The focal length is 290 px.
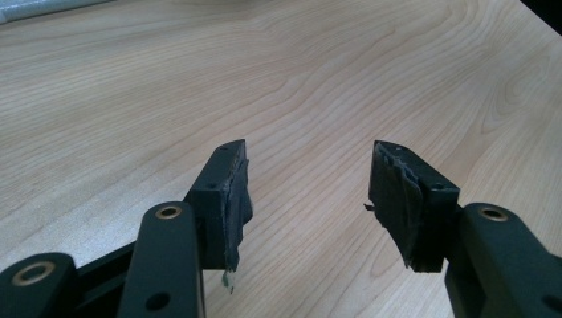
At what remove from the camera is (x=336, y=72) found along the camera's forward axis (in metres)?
0.230

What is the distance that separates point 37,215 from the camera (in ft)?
0.404

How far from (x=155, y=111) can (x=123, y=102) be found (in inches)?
0.69

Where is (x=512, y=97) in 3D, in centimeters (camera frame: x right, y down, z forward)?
(24.7, -6.6, 30.5)

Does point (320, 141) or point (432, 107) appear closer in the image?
point (320, 141)

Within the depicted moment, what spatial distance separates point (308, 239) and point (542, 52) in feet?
1.478

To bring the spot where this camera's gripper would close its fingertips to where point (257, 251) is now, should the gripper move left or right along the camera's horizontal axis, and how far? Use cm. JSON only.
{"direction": "left", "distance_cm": 2.2}

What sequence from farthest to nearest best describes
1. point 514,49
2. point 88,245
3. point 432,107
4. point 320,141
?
1. point 514,49
2. point 432,107
3. point 320,141
4. point 88,245

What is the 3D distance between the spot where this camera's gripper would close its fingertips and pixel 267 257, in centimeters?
6.2

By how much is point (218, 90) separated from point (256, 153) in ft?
0.161

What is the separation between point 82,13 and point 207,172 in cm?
16.9

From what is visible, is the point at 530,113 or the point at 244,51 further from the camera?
the point at 530,113

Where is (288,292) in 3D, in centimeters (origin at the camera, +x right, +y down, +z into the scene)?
(0.4, 6.6, 14.2)

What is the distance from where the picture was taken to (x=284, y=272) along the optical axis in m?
0.146

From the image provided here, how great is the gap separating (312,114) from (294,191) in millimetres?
61

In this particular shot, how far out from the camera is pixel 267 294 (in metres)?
0.138

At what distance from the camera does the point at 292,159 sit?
0.586ft

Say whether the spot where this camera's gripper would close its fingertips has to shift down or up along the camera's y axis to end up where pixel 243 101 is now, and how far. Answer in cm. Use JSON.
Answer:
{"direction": "up", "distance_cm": 3.9}

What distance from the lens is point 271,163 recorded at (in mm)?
172

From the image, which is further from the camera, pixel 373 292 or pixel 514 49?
pixel 514 49

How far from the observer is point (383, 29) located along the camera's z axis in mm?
284

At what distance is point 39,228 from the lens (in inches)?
4.77

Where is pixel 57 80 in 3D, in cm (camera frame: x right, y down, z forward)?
(-12.0, -4.3, 15.4)

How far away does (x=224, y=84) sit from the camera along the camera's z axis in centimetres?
18.9

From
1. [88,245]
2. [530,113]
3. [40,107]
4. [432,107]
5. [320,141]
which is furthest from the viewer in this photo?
[530,113]

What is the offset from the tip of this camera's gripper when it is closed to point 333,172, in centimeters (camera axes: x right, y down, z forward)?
(2.3, 0.7, 7.3)

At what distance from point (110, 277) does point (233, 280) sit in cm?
7.9
